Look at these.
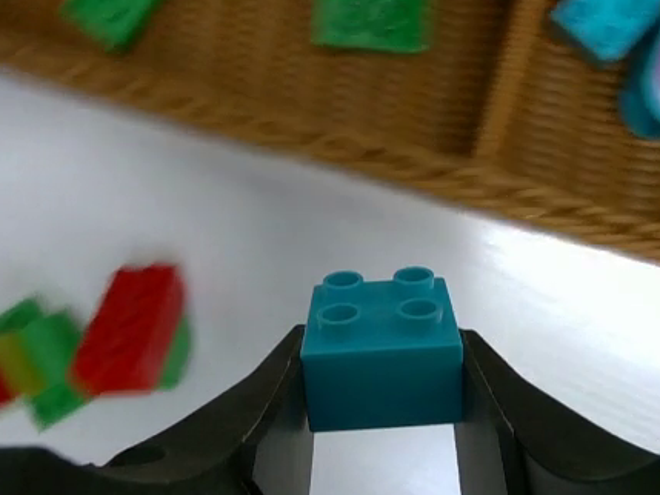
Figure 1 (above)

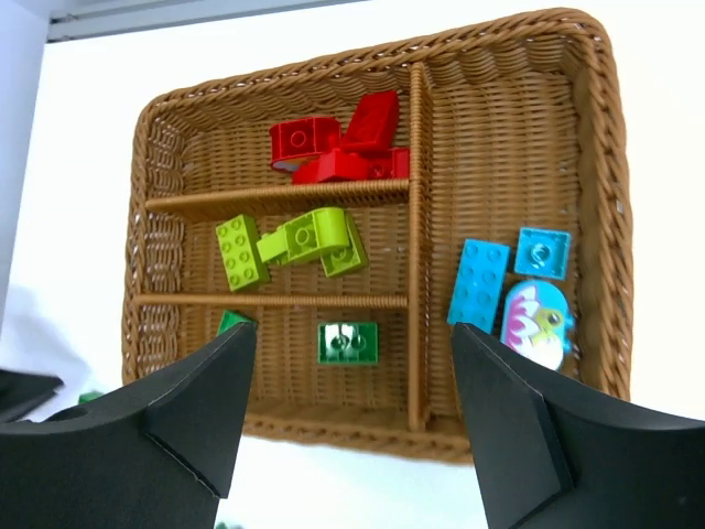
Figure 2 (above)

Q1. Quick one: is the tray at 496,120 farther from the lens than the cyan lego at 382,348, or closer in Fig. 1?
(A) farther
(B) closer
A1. (A) farther

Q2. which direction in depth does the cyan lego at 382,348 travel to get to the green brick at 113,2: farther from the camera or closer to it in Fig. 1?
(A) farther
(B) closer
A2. (A) farther

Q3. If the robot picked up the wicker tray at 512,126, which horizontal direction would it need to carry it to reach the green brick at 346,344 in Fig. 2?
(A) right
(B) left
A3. (B) left

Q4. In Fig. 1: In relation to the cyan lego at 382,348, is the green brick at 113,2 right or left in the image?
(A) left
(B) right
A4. (A) left

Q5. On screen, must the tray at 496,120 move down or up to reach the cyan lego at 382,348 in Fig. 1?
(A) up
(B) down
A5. (B) down

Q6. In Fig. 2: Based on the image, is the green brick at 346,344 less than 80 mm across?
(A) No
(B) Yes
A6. (B) Yes

